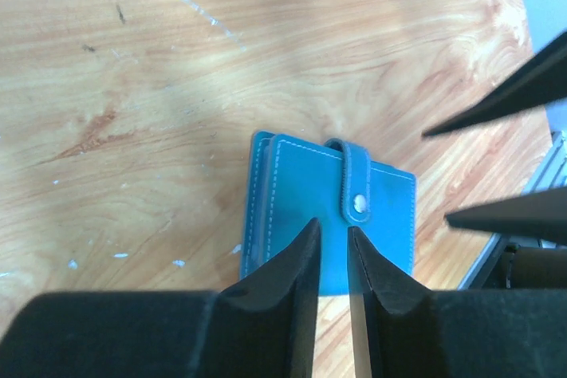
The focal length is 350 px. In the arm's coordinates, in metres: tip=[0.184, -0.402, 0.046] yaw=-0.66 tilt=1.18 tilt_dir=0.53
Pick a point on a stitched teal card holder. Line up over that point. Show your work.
Stitched teal card holder: at (313, 180)
Where the gripper would land: (288, 233)
Offset right in the picture: about 0.000 m
Offset up in the picture: about 0.026 m
Picture right, in the arm's axes = (cos(yaw), sin(yaw)) = (cos(-0.66), sin(-0.66)) = (0.790, -0.613)
Picture up, in the arm's axes = (-sin(yaw), cos(yaw)) = (0.613, 0.790)
Move = offset right * picture right + offset up * picture up = 0.000 * (0.790, -0.613) + 0.026 * (0.613, 0.790) = (0.016, 0.021) m
New position = tip + move = (0.184, -0.402) + (0.016, 0.021) = (0.200, -0.381) m
Length of the move = sqrt(0.016^2 + 0.021^2) = 0.026 m
Lined up before moving (within 0.02 m)? 0.026 >= 0.02, so no
